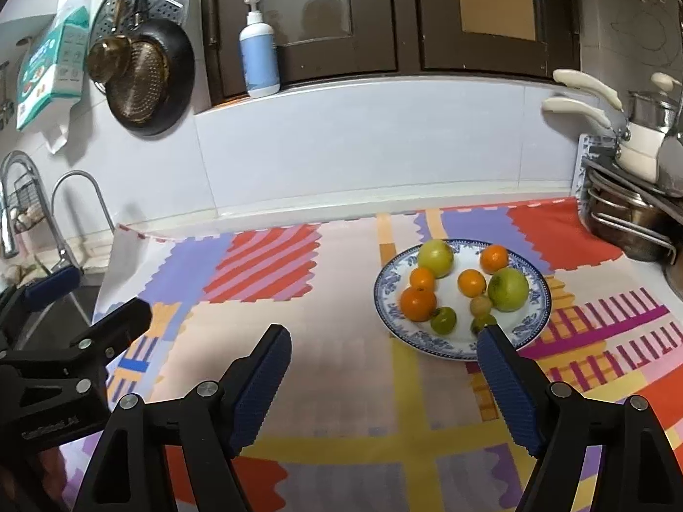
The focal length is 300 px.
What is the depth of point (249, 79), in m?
0.411
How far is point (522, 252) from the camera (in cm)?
43.0
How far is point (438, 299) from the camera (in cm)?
35.5
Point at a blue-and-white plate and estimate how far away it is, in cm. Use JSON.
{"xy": [522, 324], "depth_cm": 29.8}
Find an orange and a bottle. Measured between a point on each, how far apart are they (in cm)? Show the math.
Orange: pixel (418, 302), depth ≈ 31.5 cm
Bottle: pixel (256, 39), depth ≈ 37.1 cm
Offset in the image plane ≈ 45.9 cm
Depth offset = 37.1 - 31.5 = 5.6 cm
Straight-line distance = sqrt(offset in the image plane^2 + depth offset^2) = sqrt(45.9^2 + 5.6^2) = 46.2 cm
